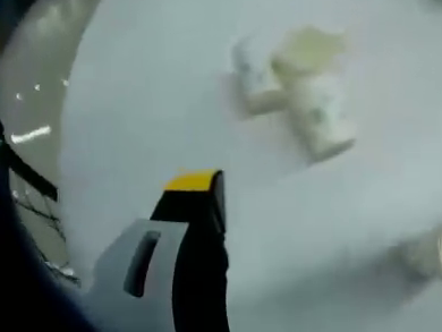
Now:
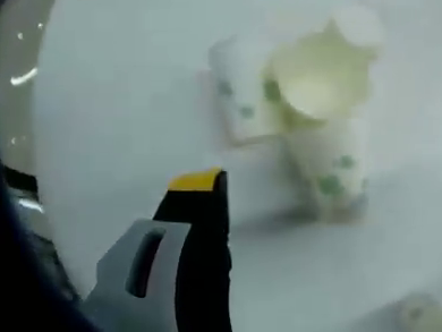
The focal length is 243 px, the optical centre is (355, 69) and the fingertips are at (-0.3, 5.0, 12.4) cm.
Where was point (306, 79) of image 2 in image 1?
[297, 51]
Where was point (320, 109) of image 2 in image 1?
[307, 67]
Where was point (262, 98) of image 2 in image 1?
[270, 69]
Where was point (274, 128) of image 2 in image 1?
[279, 87]
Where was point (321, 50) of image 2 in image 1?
[305, 37]
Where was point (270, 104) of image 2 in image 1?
[276, 76]
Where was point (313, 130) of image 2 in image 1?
[304, 82]
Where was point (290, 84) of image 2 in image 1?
[288, 54]
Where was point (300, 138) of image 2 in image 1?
[296, 90]
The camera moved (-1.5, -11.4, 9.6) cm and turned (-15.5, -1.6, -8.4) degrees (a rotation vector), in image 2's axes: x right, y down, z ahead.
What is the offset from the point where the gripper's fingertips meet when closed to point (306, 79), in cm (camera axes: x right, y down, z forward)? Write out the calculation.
Same point in image 1: (297, 51)
Lens distortion: small
With the camera's turn undone = (297, 51) rotated by (15.5, 1.6, 8.4) degrees = (309, -26)
Disparity in y = -26 - 79 = -105 px
Pixels from centre = -26 - 69 = -95 px
Depth = (focal length * move down - pixels from centre * move ahead) / disparity = (243 * (-11.4) - (-95) * 9.6) / (-105) = (-2770.2 - (-912)) / (-105) = -1858.2 / (-105) = 17.7 cm
Right of the camera = (x - centre x) * depth / focal length = (306 - 355) * 17.7 / 243 = -3.6 cm
Down from the camera = (y - centre y) * depth / focal length = (79 - 69) * 17.7 / 243 = 0.7 cm
From the fingertips = (right, down, depth) - fingertips = (-3.6, 0.7, 17.7) - (-0.3, 5.0, 12.4) = (-3.3, -4.3, 5.3) cm
Between the fingers? no
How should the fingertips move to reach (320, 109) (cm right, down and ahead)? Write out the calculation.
Same point in image 1: (307, 67)
Lens distortion: small
With the camera's turn undone = (307, 67) rotated by (15.5, 1.6, 8.4) degrees = (318, -7)
Disparity in y = -7 - 109 = -116 px
Pixels from centre = -7 - 69 = -76 px
Depth = (focal length * move down - pixels from centre * move ahead) / disparity = (243 * (-11.4) - (-76) * 9.6) / (-116) = (-2770.2 - (-729.6)) / (-116) = -2040.6 / (-116) = 17.6 cm
Right of the camera = (x - centre x) * depth / focal length = (320 - 355) * 17.6 / 243 = -2.5 cm
Down from the camera = (y - centre y) * depth / focal length = (109 - 69) * 17.6 / 243 = 2.9 cm
From the fingertips = (right, down, depth) - fingertips = (-2.5, 2.9, 17.6) - (-0.3, 5.0, 12.4) = (-2.2, -2.1, 5.2) cm
Between the fingers? no
